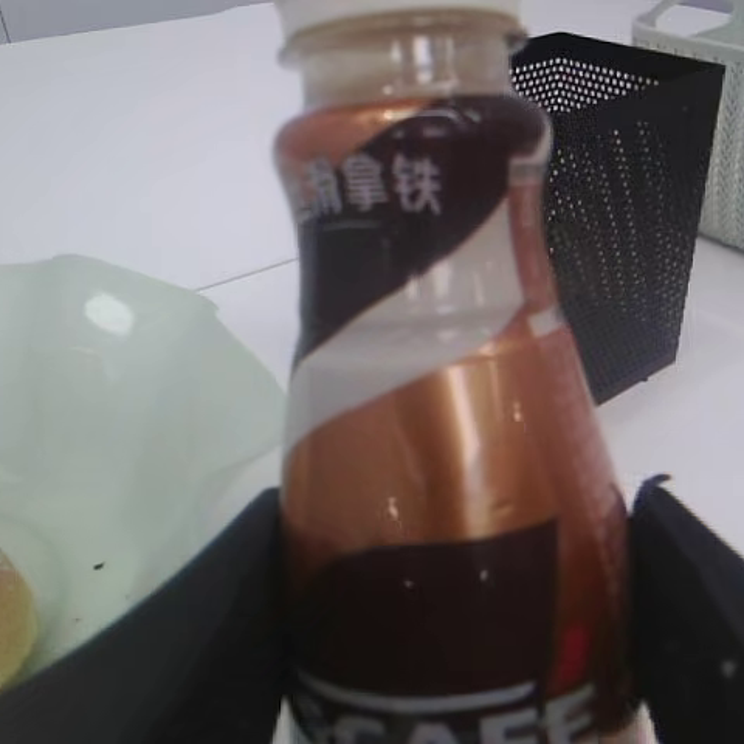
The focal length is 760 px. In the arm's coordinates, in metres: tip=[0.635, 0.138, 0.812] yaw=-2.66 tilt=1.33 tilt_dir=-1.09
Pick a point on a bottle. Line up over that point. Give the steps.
Bottle: at (434, 464)
Spot straight below the gripper: (464, 547)
Offset right in the picture: about -0.004 m
Offset up in the picture: about -0.017 m (measured in the arm's xy plane; from this camera angle, the point appears above the landing spot)
Picture right, in the arm's axes = (cos(yaw), sin(yaw)) = (cos(-2.66), sin(-2.66)) = (-0.886, -0.463)
Picture up, in the arm's axes = (-sin(yaw), cos(yaw)) = (0.463, -0.886)
Move = offset right * picture right + offset up * picture up = -0.004 * (-0.886, -0.463) + (-0.017) * (0.463, -0.886) = (-0.004, 0.017) m
New position = tip + move = (0.635, 0.138) + (-0.004, 0.017) = (0.631, 0.155) m
Distance to move = sqrt((-0.004)^2 + 0.017^2) = 0.017 m
Lined up to begin with (within 0.02 m)? 0.017 < 0.02, so yes
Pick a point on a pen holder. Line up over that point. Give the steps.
Pen holder: at (628, 202)
Spot straight below the gripper: (464, 547)
Offset right in the picture: about 0.049 m
Offset up in the picture: about 0.129 m
Picture right, in the arm's axes = (cos(yaw), sin(yaw)) = (cos(-2.66), sin(-2.66)) = (-0.886, -0.463)
Picture up, in the arm's axes = (-sin(yaw), cos(yaw)) = (0.463, -0.886)
Move = offset right * picture right + offset up * picture up = 0.049 * (-0.886, -0.463) + 0.129 * (0.463, -0.886) = (0.016, -0.137) m
New position = tip + move = (0.635, 0.138) + (0.016, -0.137) = (0.651, 0.001) m
Distance to move = sqrt(0.016^2 + (-0.137)^2) = 0.138 m
Lined up to begin with (within 0.02 m)? 0.138 >= 0.02, so no
